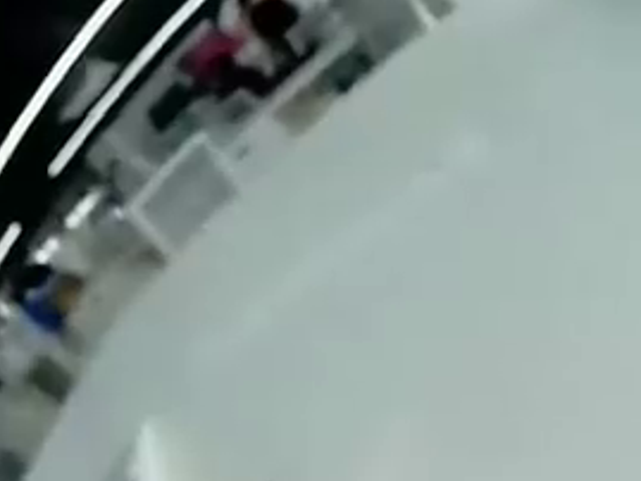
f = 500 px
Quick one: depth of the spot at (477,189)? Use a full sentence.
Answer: In camera coordinates, the spot at (477,189) has a depth of 0.290 m.
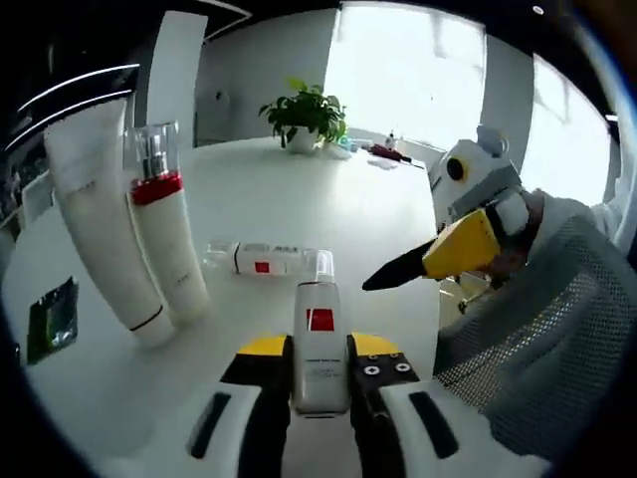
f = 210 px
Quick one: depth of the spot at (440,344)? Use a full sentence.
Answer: In camera coordinates, the spot at (440,344) has a depth of 0.174 m.
